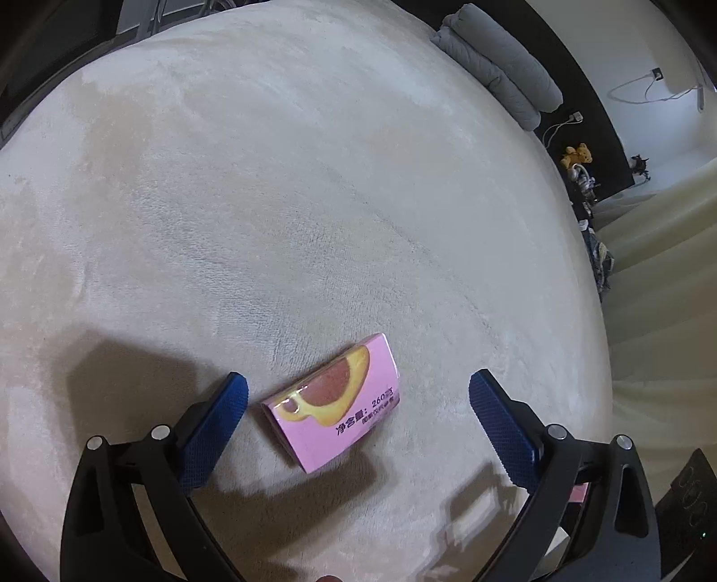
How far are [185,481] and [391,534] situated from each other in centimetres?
13.3

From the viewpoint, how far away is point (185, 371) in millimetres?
95

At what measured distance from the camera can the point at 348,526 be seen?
11.2 cm

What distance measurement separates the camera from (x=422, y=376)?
0.16m

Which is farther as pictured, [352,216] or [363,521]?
[352,216]

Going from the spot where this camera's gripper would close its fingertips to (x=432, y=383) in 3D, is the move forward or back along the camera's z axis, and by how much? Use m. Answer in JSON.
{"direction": "forward", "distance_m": 0.037}

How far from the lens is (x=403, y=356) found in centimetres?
15.9

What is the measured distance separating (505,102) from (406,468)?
53.47 inches

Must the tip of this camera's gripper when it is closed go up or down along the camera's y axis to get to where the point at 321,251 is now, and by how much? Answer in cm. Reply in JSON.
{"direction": "up", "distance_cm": 6.0}

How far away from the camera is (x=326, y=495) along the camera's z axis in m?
0.11

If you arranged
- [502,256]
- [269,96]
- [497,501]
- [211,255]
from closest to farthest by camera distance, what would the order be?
[211,255], [269,96], [497,501], [502,256]

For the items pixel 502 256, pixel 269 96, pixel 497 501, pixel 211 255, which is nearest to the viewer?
pixel 211 255

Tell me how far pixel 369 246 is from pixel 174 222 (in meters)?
0.11

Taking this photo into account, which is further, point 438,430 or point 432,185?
point 432,185

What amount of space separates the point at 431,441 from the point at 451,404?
1.19 inches

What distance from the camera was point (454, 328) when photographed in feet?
0.62

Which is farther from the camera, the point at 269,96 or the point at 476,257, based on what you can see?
the point at 476,257

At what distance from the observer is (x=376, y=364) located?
0.12m

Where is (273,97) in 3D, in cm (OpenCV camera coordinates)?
(-6.2, -14.4, 15.2)

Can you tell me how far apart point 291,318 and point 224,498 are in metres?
0.09

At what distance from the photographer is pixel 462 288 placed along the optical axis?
20.8 centimetres

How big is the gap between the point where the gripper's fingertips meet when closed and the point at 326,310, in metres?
0.04

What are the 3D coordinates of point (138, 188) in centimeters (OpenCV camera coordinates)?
(-10.6, -5.3, 9.2)

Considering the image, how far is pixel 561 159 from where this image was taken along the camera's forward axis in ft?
4.30

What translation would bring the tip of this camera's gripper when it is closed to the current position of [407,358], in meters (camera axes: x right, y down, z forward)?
(0.028, 0.001, 0.030)

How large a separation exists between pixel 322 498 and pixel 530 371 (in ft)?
0.81

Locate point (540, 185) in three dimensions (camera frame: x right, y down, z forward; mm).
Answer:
(499, -316, 604)
